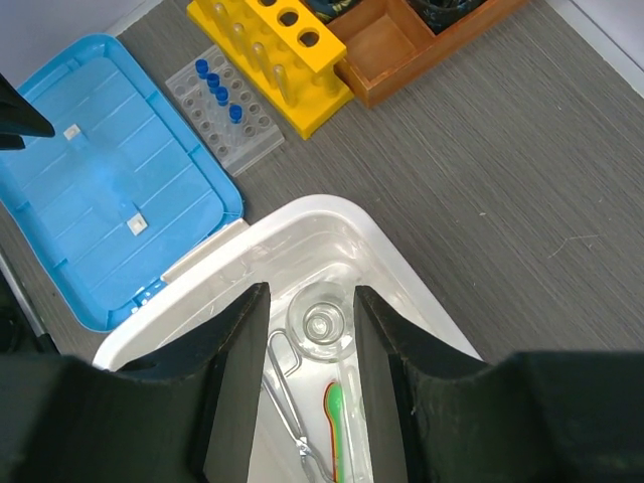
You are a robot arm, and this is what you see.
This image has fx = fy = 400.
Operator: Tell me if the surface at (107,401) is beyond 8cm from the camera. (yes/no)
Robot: no
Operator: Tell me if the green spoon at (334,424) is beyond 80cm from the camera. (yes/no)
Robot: no
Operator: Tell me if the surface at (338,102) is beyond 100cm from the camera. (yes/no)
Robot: no
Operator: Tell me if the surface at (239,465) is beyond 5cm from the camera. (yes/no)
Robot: yes
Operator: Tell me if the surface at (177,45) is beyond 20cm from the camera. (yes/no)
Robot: yes
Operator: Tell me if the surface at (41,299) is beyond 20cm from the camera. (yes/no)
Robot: yes
